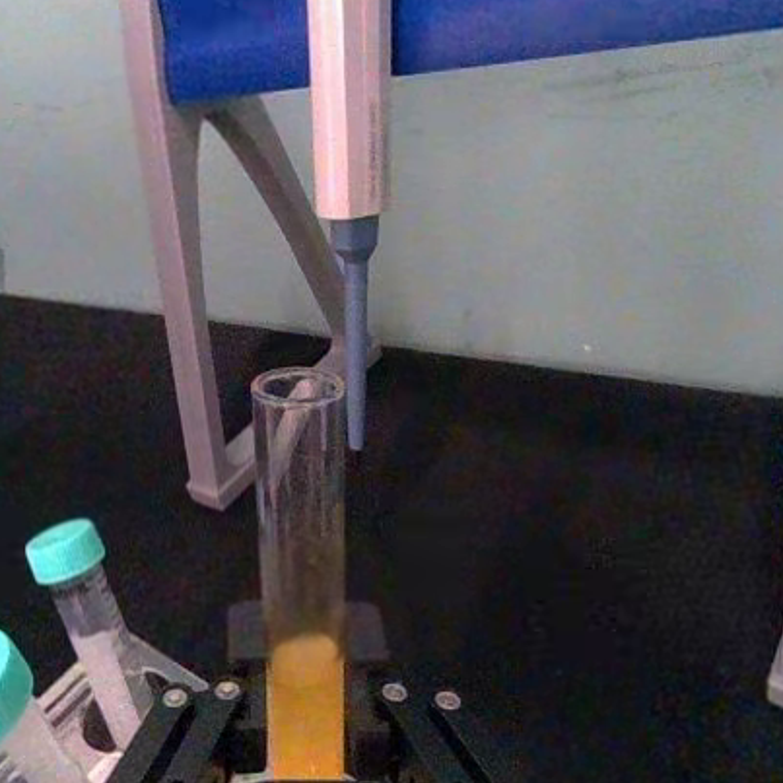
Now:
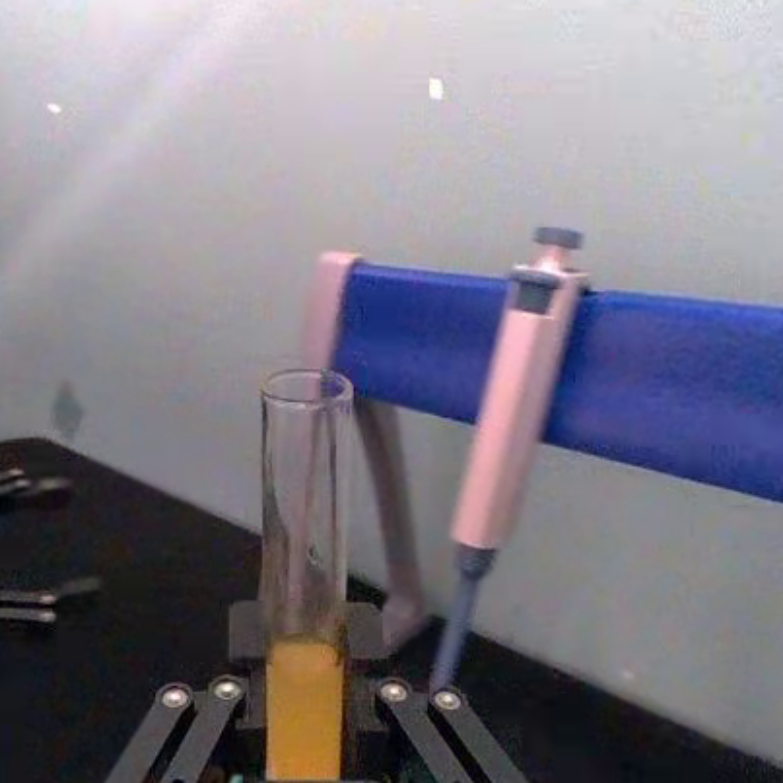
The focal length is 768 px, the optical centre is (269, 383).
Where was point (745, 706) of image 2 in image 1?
[712, 342]
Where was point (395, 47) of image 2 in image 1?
out of view
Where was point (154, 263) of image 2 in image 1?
[2, 53]
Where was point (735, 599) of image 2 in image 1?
[684, 228]
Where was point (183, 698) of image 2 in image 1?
on the gripper
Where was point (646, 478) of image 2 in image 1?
[564, 119]
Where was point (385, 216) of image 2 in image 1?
out of view
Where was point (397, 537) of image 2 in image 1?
[318, 270]
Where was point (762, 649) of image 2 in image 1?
[721, 275]
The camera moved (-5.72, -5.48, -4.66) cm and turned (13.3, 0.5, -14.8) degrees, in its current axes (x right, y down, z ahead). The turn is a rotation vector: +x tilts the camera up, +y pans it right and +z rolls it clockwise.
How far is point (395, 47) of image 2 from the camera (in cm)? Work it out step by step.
Match in image 1: out of view, so can't triangulate
Depth ~ 47.6 cm
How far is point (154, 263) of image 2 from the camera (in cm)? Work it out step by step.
Match in image 1: (2, 53)
Lens distortion: small
Corrected for the turn = (2, 53) rotated by (-13.3, -0.5, 14.8) degrees = (80, 194)
Disparity in x = 80 - 154 = -74 px
Pixels from centre = 80 - 269 = -189 px
Depth = (focal length * move right - pixels from centre * move ahead) / disparity = (768 * (-5.72) - (-189) * (-4.66)) / (-74) = (-4392.96 - 880.74) / (-74) = -5273.7 / (-74) = 71.3 cm
